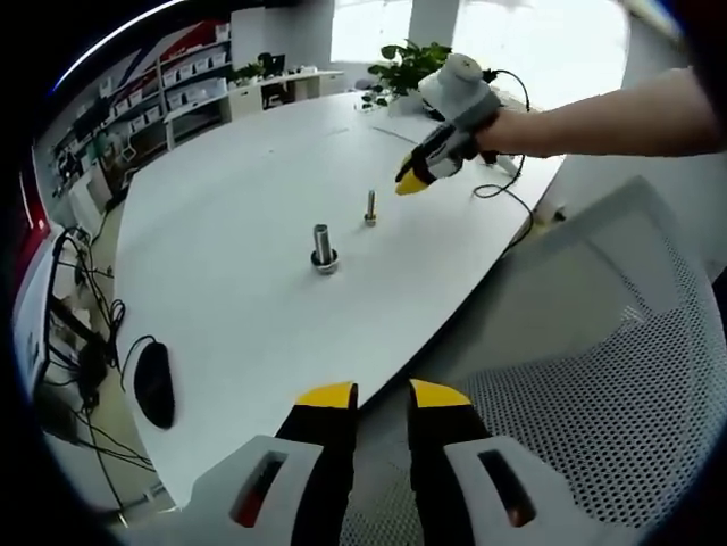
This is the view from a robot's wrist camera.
**Give the depth of point (x=215, y=341) relative to the camera. (Unit: cm)**
Approx. 23.7cm.

**I need to know: is point (x=318, y=415) nearer the camera than point (x=446, y=84) is? (yes/no)**
Yes.

**What's the distance from my viewpoint to point (x=461, y=77) in cm?**
Approx. 15.9cm.

**Give an estimate of the distance between point (x=420, y=216) and point (x=461, y=77). (Unit: cm)**
Approx. 25.6cm.

